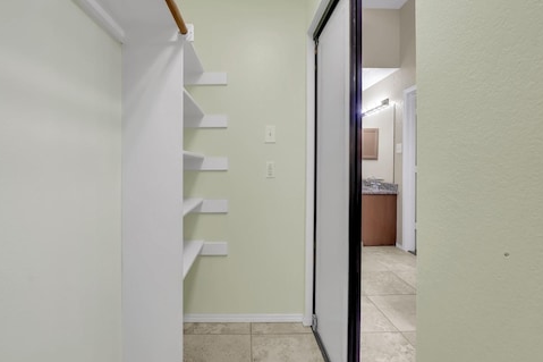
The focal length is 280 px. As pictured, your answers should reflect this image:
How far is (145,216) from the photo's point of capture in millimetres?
1333

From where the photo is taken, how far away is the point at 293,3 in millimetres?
2057

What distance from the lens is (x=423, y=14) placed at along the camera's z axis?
0.68 metres

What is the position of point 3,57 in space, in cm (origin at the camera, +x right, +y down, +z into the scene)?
(-70, -32, 65)

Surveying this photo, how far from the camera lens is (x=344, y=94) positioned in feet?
4.77

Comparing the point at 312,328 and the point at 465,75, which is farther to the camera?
the point at 312,328

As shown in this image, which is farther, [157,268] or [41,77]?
[157,268]

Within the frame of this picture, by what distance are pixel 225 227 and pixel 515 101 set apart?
1864 mm

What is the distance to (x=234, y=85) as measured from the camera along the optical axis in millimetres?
2040

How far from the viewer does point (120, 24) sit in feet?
4.11

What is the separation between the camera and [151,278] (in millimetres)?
1348

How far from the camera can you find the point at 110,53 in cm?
119

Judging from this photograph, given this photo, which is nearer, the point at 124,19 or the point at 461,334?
the point at 461,334

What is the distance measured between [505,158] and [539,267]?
0.54 ft

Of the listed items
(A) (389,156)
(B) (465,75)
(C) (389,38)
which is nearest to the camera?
(B) (465,75)

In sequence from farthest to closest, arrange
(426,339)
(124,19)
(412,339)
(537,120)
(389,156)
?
(389,156) → (412,339) → (124,19) → (426,339) → (537,120)

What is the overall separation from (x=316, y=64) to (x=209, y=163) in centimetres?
109

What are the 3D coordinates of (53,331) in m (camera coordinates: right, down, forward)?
(-0.72, 0.49, 0.86)

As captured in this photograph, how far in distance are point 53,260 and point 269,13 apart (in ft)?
6.76

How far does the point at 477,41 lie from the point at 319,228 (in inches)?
61.9

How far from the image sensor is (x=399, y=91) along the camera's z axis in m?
3.07

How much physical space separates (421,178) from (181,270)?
1141 millimetres

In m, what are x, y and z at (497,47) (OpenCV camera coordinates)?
(0.37, -0.22, 0.49)
